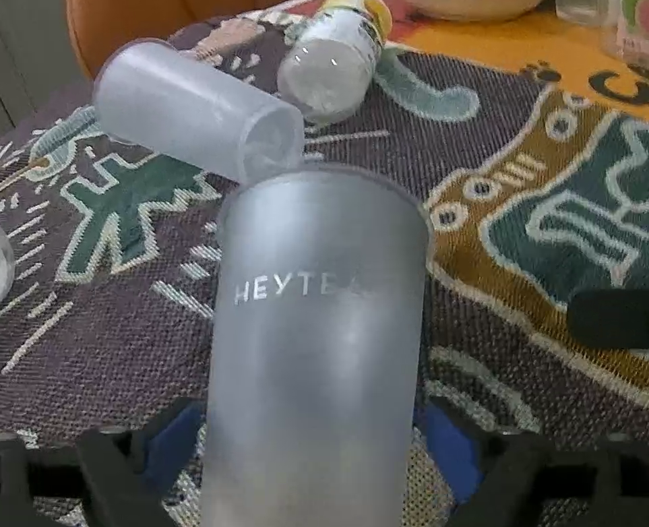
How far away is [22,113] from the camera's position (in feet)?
4.67

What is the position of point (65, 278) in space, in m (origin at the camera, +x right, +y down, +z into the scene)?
(-0.157, 0.008, 0.277)

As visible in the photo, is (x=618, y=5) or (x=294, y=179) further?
(x=618, y=5)

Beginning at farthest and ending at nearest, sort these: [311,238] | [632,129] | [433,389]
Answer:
[632,129] → [433,389] → [311,238]

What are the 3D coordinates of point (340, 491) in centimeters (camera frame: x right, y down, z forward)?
(0.4, 5.6, 11.4)

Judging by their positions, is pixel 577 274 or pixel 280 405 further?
pixel 577 274

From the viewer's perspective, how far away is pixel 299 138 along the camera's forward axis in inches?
11.97

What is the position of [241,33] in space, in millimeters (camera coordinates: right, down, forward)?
(-90, -254, 508)

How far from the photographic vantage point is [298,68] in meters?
0.32

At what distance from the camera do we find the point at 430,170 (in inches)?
11.21

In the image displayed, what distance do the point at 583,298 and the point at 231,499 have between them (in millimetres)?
111

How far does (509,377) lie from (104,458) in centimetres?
15.9

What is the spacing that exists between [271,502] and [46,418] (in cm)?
15.8

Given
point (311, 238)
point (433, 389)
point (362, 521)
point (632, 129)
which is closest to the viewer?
point (362, 521)

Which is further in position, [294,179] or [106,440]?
[294,179]

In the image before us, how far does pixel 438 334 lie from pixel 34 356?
21.0 centimetres

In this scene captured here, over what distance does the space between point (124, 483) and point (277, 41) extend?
480 millimetres

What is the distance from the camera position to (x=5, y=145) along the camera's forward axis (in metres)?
0.46

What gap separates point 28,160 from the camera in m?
0.40

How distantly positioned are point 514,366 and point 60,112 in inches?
20.15

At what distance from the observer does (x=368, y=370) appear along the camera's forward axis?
129 mm

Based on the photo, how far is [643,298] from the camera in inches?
4.48

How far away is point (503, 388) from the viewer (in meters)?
0.19
